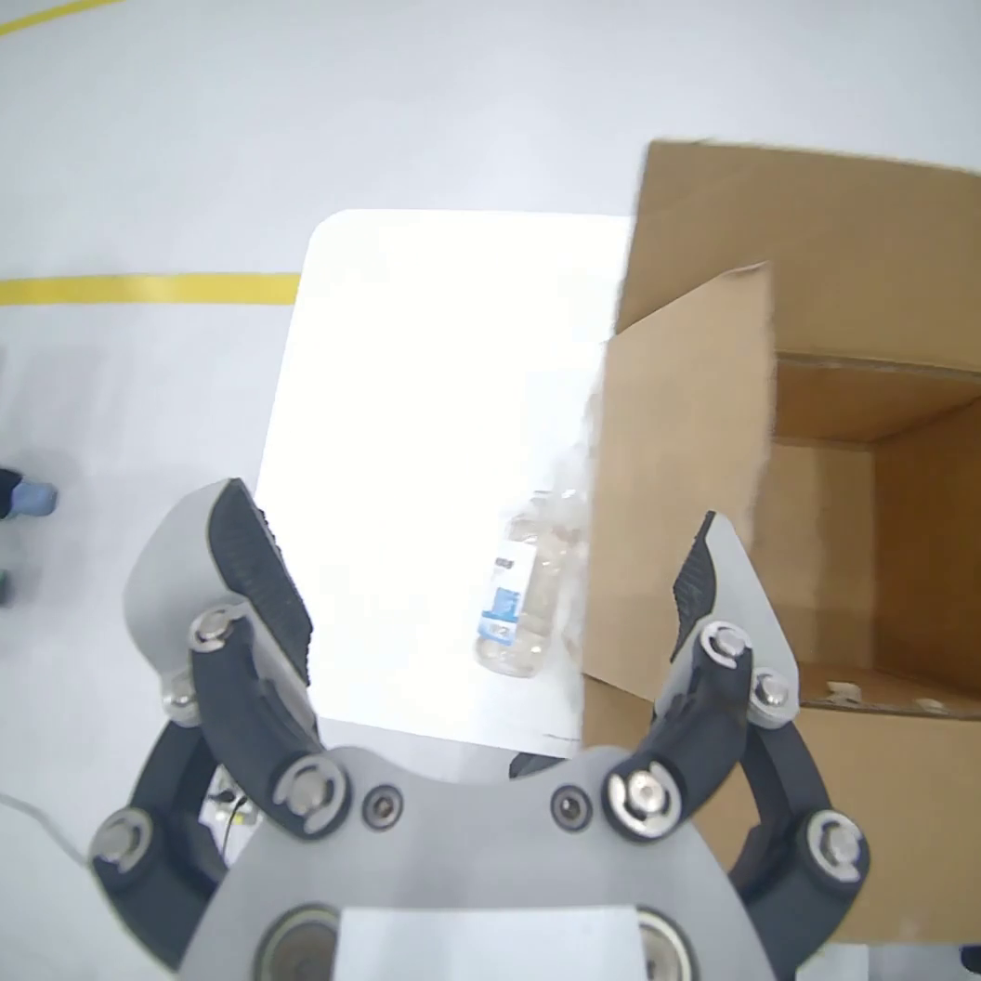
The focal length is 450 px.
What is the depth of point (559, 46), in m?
1.310
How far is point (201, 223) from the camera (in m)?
1.305
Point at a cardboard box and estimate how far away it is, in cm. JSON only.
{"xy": [927, 519], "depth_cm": 34.9}
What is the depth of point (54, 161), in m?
1.410
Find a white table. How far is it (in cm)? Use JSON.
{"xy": [387, 372], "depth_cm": 50.8}
